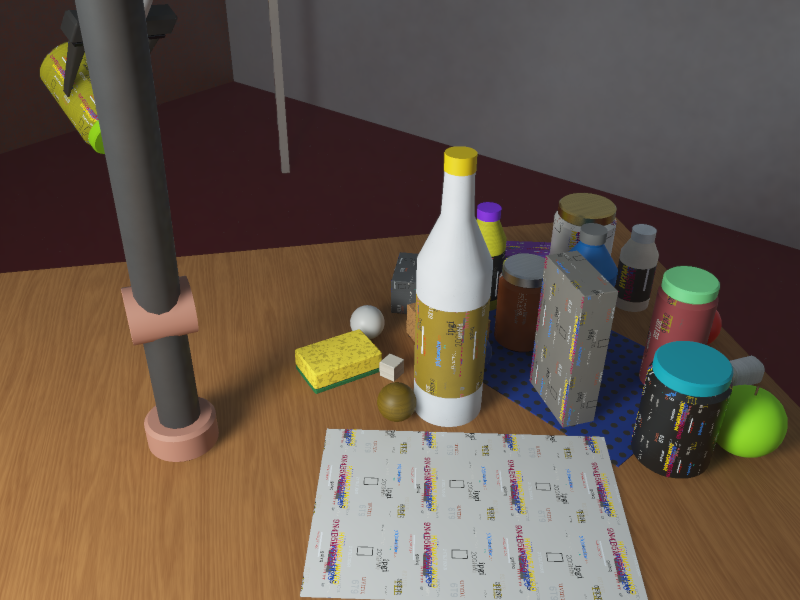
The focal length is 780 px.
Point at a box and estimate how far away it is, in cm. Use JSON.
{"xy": [572, 336], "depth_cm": 79.4}
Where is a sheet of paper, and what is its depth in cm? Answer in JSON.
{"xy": [468, 519], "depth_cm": 74.1}
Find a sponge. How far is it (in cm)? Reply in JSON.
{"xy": [338, 361], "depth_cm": 89.9}
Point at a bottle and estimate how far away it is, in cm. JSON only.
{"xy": [452, 302], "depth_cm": 76.3}
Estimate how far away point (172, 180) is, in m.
3.515
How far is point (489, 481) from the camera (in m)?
0.782
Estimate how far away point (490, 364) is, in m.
0.942
